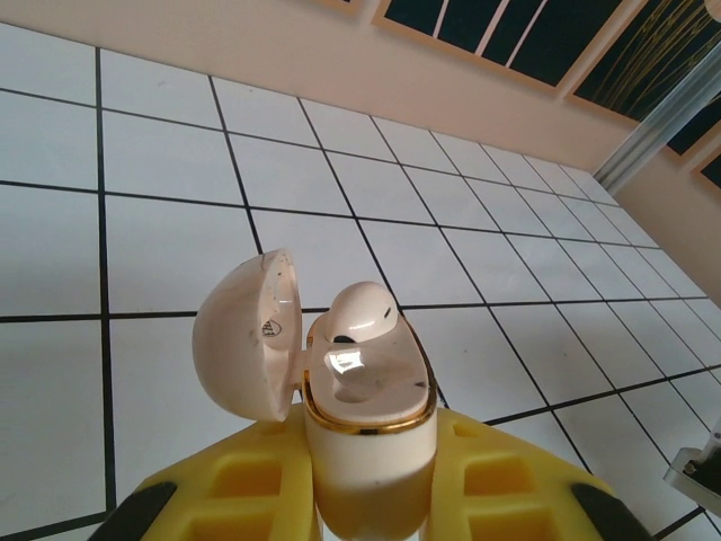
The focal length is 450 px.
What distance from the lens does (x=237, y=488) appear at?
0.07m

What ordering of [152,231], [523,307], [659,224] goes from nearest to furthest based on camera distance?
1. [152,231]
2. [523,307]
3. [659,224]

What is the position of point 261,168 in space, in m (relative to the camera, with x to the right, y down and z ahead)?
(-0.084, -0.091, 0.388)

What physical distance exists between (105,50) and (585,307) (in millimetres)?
539

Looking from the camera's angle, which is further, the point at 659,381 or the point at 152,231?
the point at 659,381

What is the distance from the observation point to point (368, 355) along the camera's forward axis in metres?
0.08

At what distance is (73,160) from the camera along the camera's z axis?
0.30 metres

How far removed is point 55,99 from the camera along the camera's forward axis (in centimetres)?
33.2

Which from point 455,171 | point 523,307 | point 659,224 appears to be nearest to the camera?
point 523,307

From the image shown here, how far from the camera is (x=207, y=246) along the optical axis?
0.30 metres

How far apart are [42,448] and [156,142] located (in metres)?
0.24

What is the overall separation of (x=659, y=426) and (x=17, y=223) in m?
0.51

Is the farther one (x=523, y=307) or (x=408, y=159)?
(x=408, y=159)

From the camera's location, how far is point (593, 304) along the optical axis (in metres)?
0.49

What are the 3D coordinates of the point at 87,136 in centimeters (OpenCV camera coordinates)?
(-19.7, -9.9, 32.1)

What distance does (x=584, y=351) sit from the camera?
419 millimetres

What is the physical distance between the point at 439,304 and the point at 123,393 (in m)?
0.24

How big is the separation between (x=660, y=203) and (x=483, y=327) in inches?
24.19

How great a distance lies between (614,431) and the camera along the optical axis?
360 millimetres

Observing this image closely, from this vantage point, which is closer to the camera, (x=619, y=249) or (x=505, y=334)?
(x=505, y=334)

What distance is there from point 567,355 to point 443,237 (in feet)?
0.52

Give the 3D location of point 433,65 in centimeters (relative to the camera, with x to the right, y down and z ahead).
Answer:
(9.1, -25.3, 54.1)

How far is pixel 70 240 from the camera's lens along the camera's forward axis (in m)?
0.26
